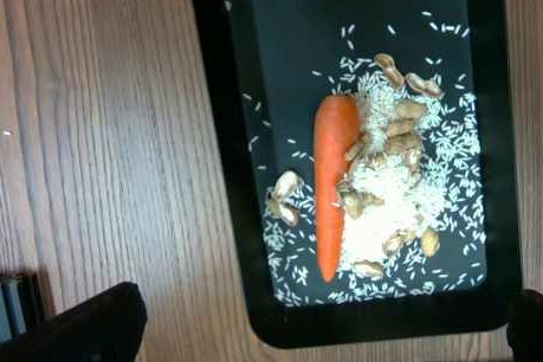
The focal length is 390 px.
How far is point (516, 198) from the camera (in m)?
0.28
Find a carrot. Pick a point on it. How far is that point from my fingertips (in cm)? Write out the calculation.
Where the fingertips would meet: at (324, 305), depth ≈ 9.5 cm
Carrot: at (338, 120), depth ≈ 25.5 cm
Forward = object depth − fingertip depth = 25.5 − 9.5 = 16.0 cm
Right of the fingertips ≈ 0.8 cm
Down from the fingertips ≈ -6.7 cm
Distance = √(forward² + right² + down²) = √(16.0² + 0.8² + (-6.7)²) = 17.4 cm
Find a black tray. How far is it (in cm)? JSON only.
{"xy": [470, 310], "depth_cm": 29.5}
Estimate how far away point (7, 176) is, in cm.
30.3
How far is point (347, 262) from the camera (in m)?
0.29
